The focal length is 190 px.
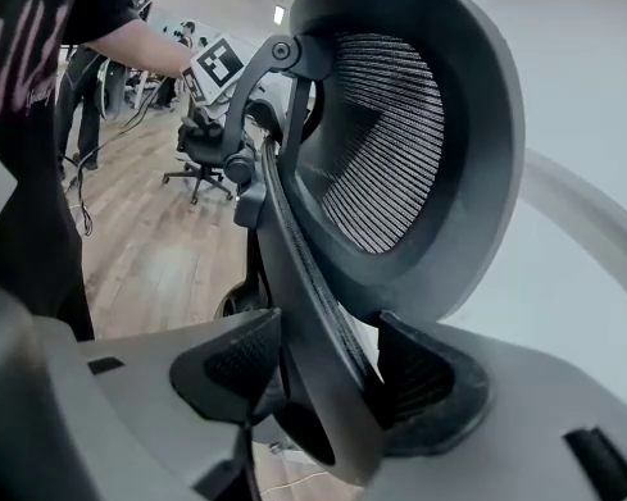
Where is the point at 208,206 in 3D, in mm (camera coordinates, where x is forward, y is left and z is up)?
(1677, 983, 378)

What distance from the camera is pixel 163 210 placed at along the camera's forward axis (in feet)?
4.435

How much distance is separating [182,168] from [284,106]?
7.123 ft

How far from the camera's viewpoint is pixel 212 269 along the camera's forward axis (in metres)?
1.305

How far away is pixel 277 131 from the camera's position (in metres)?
0.293

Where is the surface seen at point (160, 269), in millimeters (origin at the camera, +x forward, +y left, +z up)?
(1056, 933, -144)

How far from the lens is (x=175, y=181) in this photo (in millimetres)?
1635

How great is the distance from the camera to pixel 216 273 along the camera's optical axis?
4.277 feet

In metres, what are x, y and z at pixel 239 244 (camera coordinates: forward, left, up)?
(1.595, 0.622, 0.044)

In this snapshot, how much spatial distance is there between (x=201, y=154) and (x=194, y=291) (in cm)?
108.7

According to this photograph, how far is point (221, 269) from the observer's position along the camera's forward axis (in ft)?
4.418

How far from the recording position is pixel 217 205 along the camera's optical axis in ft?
5.736

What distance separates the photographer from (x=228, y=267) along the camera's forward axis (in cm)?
139.8

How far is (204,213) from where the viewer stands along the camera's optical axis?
1.600 m
